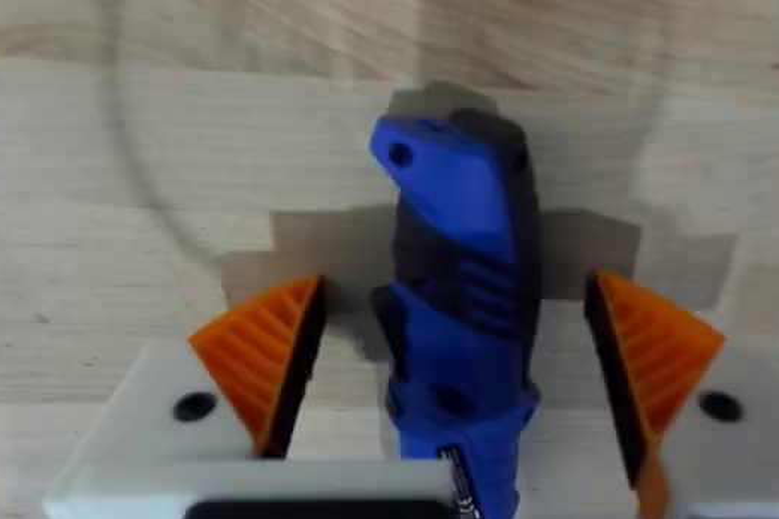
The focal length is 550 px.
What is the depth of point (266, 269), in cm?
19.6
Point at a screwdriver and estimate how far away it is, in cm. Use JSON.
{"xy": [452, 225], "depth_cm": 15.1}
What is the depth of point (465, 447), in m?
0.196
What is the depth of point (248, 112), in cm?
16.7
